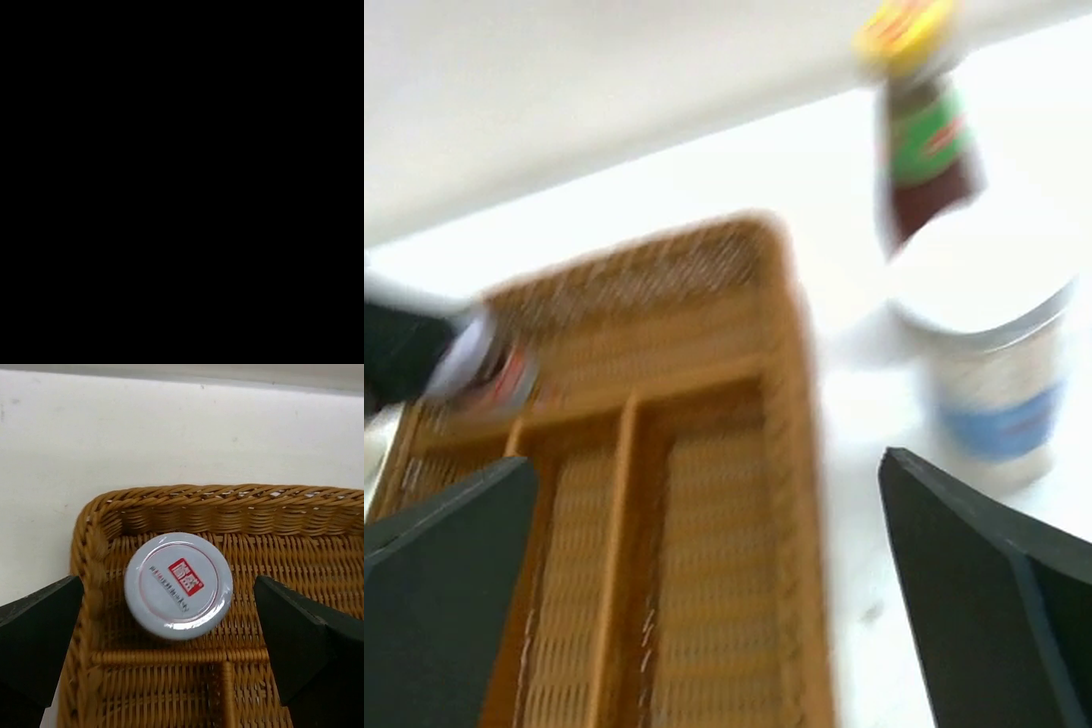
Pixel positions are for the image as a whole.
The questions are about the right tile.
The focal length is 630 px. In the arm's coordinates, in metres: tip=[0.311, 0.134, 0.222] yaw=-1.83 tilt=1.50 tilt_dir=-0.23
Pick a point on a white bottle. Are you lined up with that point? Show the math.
White bottle: at (985, 340)
Going straight down, the gripper lands at: (884, 651)
Gap right in the image ≈ 0.074 m
Gap up in the image ≈ 0.069 m
Image right, in the arm's axes = (cos(yaw), sin(yaw)) = (cos(-1.83), sin(-1.83)) = (-0.256, -0.967)
Image up, in the arm's axes = (-sin(yaw), cos(yaw)) = (0.967, -0.256)
Move = gap right × image right + gap up × image up = 0.074 × (-0.256, -0.967) + 0.069 × (0.967, -0.256) = (0.048, -0.089) m
New position = tip + move = (0.311, 0.134) + (0.048, -0.089) = (0.359, 0.045) m
Length of the move = √(0.048² + (-0.089)²) = 0.101 m
Lined up (within 0.02 m)? 0.101 ≥ 0.02, so no
